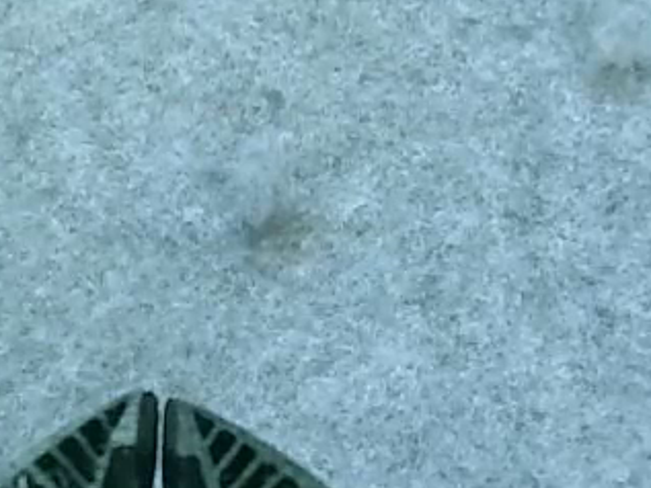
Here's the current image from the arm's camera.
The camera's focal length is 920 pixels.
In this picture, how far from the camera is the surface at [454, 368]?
19.5 cm.
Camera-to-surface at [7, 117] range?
21.9 cm.
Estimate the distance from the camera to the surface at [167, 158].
21.7 cm.
